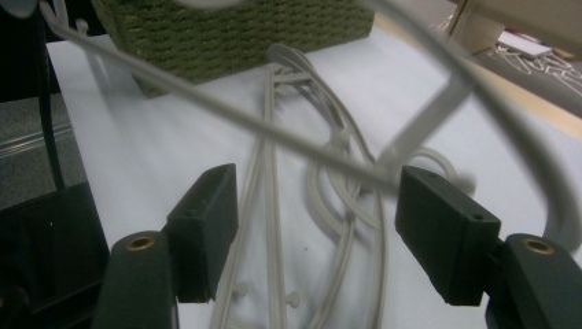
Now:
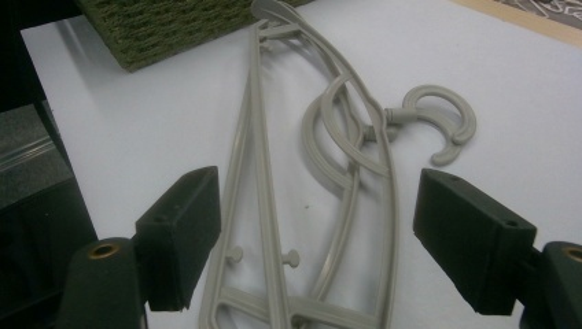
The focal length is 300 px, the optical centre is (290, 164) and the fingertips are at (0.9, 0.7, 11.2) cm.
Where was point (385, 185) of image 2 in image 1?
[377, 237]
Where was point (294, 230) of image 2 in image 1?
[293, 271]
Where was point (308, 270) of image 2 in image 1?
[304, 311]
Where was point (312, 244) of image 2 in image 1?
[309, 286]
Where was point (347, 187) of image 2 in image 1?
[344, 234]
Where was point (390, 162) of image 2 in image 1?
[383, 216]
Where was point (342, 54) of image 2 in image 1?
[346, 106]
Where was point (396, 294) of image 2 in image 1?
out of view
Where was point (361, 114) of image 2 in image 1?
[360, 167]
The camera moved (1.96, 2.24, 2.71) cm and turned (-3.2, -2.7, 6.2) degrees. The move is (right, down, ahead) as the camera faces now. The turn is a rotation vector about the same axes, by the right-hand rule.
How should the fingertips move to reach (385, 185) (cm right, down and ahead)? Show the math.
Match in image 1: (377, 237)
Lens distortion: small
With the camera's turn undone = (377, 237) rotated by (3.2, 2.7, -6.2) degrees = (398, 210)
Shift in y = 210 − 185 = 25 px
Pixels from centre = 210 − 164 = 46 px
Depth = (focal length × move down − pixels from centre × move ahead) / shift = (300 × 2.24 − 46 × 2.71) / 25 = (672 − 124.66) / 25 = 547.34 / 25 = 21.9 cm
Right of the camera = (x − centre x) × depth / focal length = (385 − 290) × 21.9 / 300 = 6.9 cm
Down from the camera = (y − centre y) × depth / focal length = (185 − 164) × 21.9 / 300 = 1.5 cm
Offset = (right, down, depth) − fingertips = (6.9, 1.5, 21.9) − (0.9, 0.7, 11.2) = (6.0, 0.8, 10.7) cm
Between the fingers? no
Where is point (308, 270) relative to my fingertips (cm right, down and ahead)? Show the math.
Match in image 1: (304, 311)
Lens distortion: small
With the camera's turn undone = (304, 311) rotated by (3.2, 2.7, -6.2) degrees = (332, 288)
Shift in x = 332 − 308 = 24 px
Pixels from centre = 332 − 290 = 42 px
Depth = (focal length × move right − pixels from centre × move ahead) / shift = (300 × 1.96 − 42 × 2.71) / 24 = (588 − 113.82) / 24 = 474.18 / 24 = 19.8 cm
Right of the camera = (x − centre x) × depth / focal length = (308 − 290) × 19.8 / 300 = 1.2 cm
Down from the camera = (y − centre y) × depth / focal length = (270 − 164) × 19.8 / 300 = 7.0 cm
Offset = (right, down, depth) − fingertips = (1.2, 7.0, 19.8) − (0.9, 0.7, 11.2) = (0.3, 6.3, 8.6) cm
Between the fingers? no
